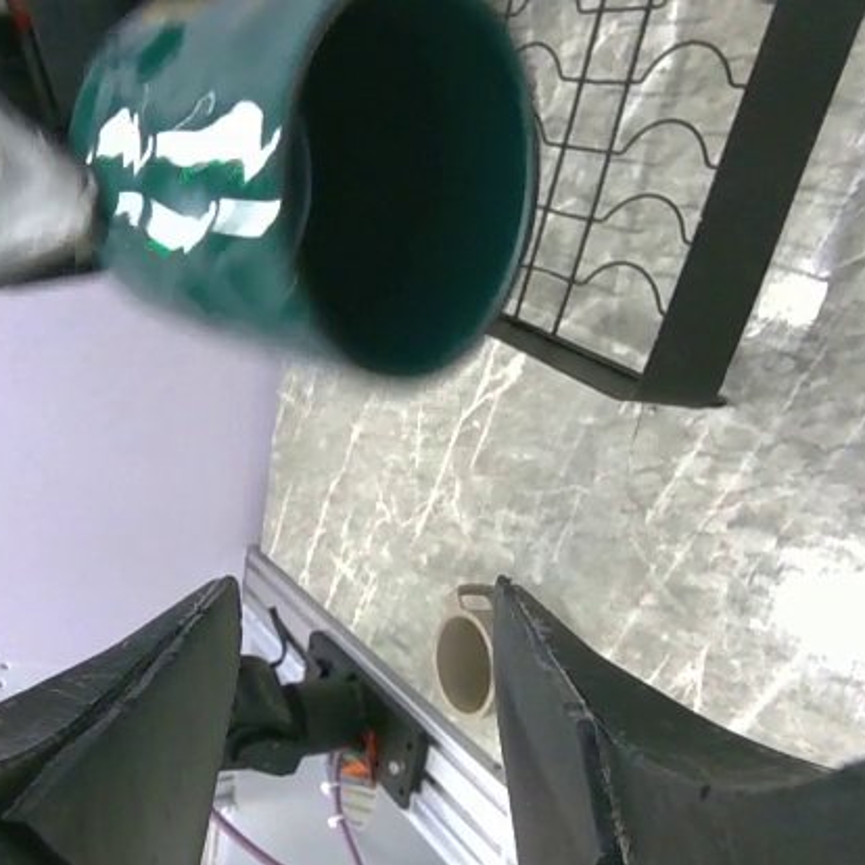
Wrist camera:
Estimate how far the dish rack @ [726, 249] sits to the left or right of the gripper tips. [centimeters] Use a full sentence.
The side-to-side move that centers the gripper on the dish rack @ [726, 249] is 14.3cm right.
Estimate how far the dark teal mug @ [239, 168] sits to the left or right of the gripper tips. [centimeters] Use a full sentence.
The side-to-side move that centers the gripper on the dark teal mug @ [239, 168] is 2.4cm left.
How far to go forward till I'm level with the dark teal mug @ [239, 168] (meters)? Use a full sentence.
Ignoring sideways offset, the dark teal mug @ [239, 168] is ahead of the fingertips along the approach axis by 0.065m.
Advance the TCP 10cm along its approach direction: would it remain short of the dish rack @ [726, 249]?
yes
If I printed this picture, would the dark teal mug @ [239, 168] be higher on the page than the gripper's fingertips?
Yes.
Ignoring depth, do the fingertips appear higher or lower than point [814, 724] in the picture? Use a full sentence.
The fingertips are higher in the picture.
